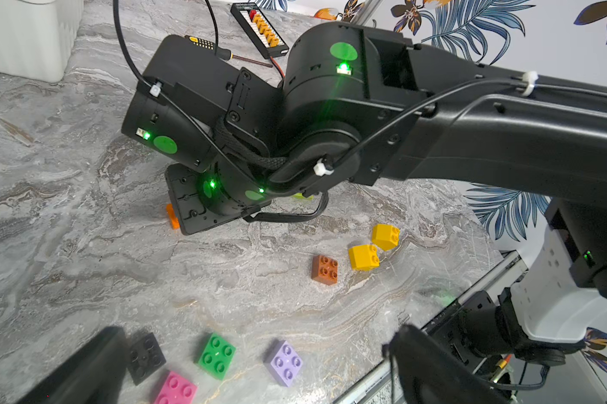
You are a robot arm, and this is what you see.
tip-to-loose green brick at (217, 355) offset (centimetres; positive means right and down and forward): -4.8, +21.0, +13.5
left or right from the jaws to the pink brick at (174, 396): left
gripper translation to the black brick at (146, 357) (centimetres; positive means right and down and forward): -11.4, +18.7, +11.7
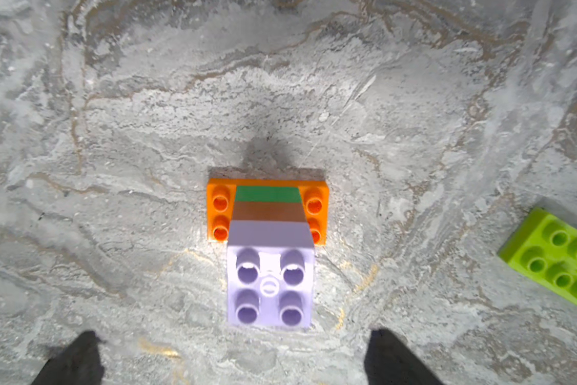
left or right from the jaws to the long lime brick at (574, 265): right
